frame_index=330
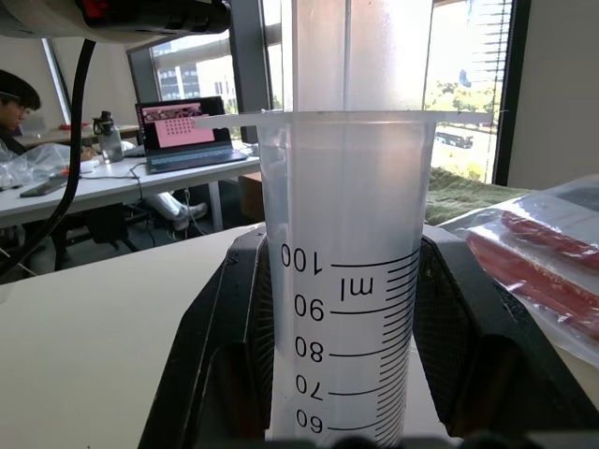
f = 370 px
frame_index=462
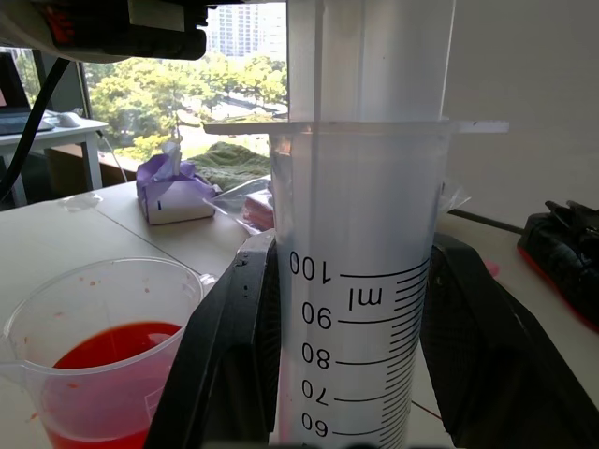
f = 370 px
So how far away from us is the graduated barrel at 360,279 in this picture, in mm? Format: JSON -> {"result_mm": 72}
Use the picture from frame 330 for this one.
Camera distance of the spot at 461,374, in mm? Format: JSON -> {"result_mm": 63}
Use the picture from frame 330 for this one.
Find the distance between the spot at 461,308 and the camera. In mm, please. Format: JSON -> {"result_mm": 63}
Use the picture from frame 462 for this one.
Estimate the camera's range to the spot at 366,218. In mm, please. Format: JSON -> {"result_mm": 68}
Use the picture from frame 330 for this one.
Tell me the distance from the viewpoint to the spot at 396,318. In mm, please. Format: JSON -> {"result_mm": 78}
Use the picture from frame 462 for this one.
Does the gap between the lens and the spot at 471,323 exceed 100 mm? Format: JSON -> {"result": false}
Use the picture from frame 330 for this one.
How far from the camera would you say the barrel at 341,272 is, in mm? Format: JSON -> {"result_mm": 72}
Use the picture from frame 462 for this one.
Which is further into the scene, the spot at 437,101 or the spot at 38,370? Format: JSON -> {"result": "spot at 38,370"}
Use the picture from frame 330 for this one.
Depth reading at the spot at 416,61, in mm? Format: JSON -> {"result_mm": 71}
